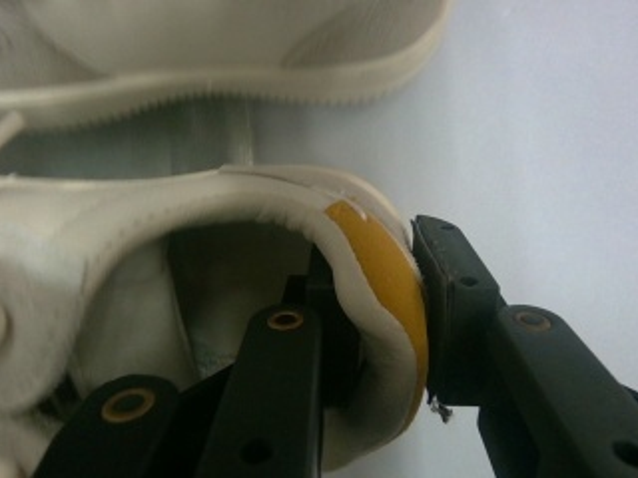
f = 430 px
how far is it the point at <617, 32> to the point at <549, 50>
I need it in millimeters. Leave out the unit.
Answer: 21
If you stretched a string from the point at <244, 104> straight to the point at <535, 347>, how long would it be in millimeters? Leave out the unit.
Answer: 121
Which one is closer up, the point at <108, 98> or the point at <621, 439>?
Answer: point at <621, 439>
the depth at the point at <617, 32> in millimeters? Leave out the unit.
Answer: 132
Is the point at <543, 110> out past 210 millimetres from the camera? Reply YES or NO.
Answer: NO.
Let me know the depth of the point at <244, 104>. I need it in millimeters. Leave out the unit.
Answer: 149
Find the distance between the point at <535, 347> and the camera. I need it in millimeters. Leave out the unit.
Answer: 64
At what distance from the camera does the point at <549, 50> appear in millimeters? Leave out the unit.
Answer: 135
